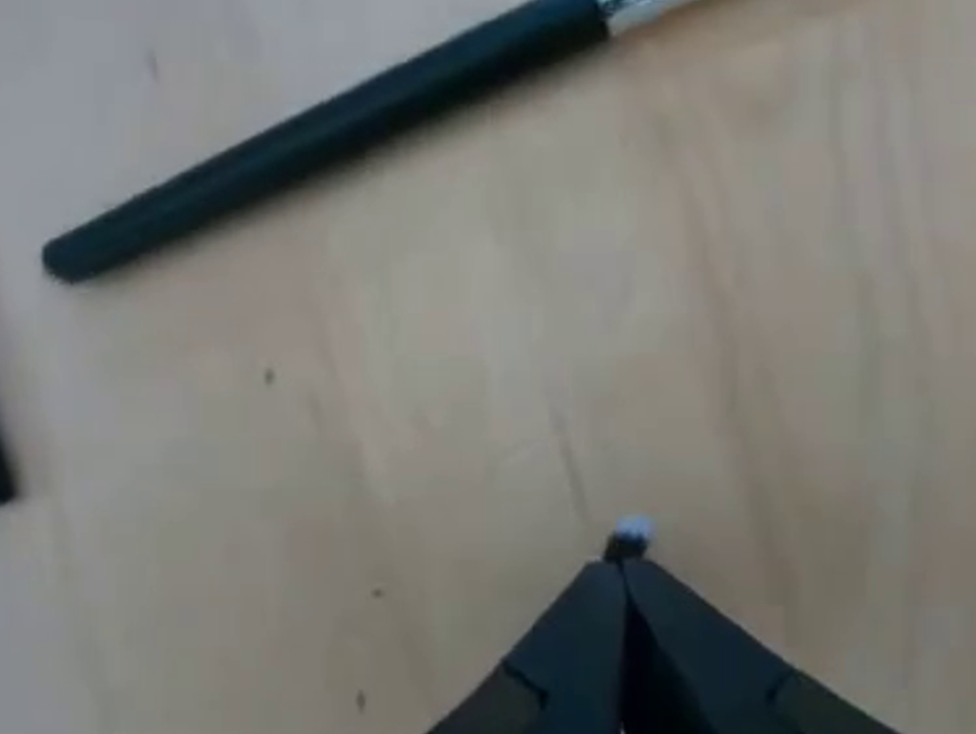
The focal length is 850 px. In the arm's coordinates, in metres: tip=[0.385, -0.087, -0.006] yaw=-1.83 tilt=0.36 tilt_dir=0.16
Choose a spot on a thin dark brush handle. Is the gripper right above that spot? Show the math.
Thin dark brush handle: pixel (536, 35)
Going straight down, the gripper lands at: (618, 606)
Offset right in the image ≈ -0.009 m
Offset up in the image ≈ 0.069 m
Image right, in the arm's axes = (cos(yaw), sin(yaw)) = (cos(-1.83), sin(-1.83)) = (-0.256, -0.967)
Image up, in the arm's axes = (-sin(yaw), cos(yaw)) = (0.967, -0.256)
Move = offset right × image right + offset up × image up = -0.009 × (-0.256, -0.967) + 0.069 × (0.967, -0.256) = (0.069, -0.009) m
Target = tip + move = (0.385, -0.087) + (0.069, -0.009) = (0.454, -0.096) m
Length of the move = √(0.069² + (-0.009)²) = 0.070 m
Lined up (within 0.02 m)? 0.070 ≥ 0.02, so no
